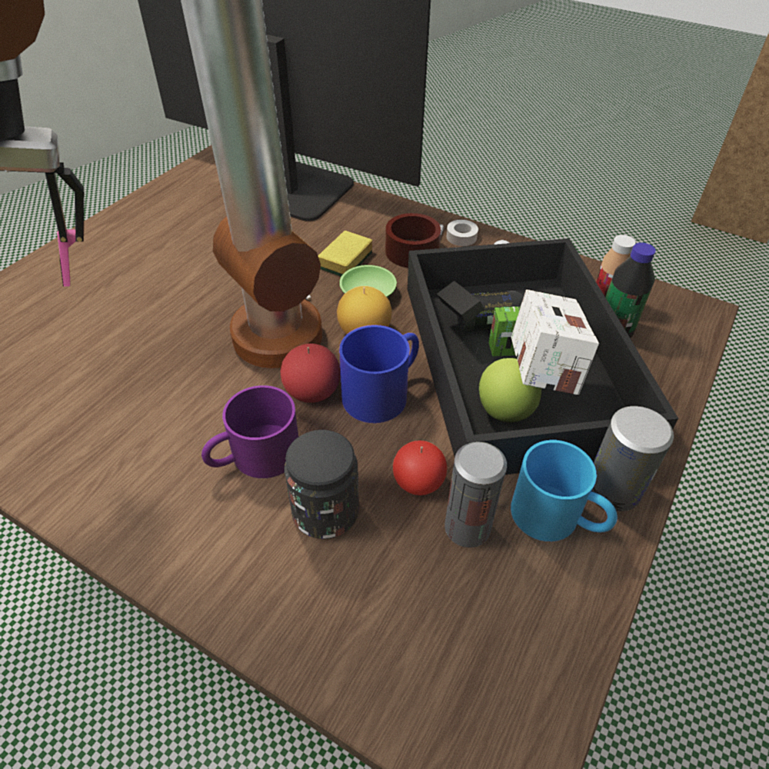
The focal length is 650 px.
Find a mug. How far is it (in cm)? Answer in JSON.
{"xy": [256, 421], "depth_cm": 84.3}
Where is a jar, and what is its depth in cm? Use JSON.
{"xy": [322, 484], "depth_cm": 66.5}
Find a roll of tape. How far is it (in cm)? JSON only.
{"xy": [464, 237], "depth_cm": 113.0}
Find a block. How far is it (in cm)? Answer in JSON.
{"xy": [461, 301], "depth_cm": 92.2}
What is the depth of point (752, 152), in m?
2.387
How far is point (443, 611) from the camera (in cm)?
68.6
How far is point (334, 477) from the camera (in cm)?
66.8
